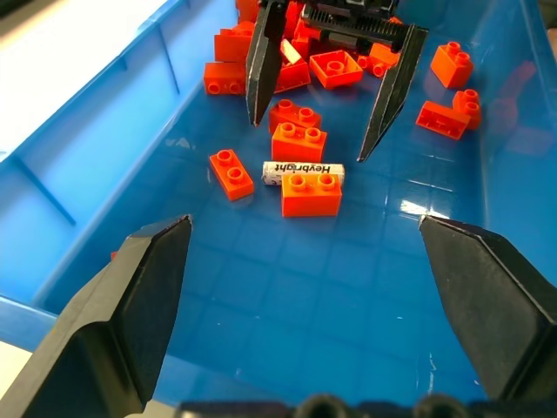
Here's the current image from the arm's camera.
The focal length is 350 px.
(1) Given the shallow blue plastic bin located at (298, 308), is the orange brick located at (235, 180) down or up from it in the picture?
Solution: up
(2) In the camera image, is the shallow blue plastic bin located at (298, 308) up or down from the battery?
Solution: down
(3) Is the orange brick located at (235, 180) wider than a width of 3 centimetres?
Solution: No.
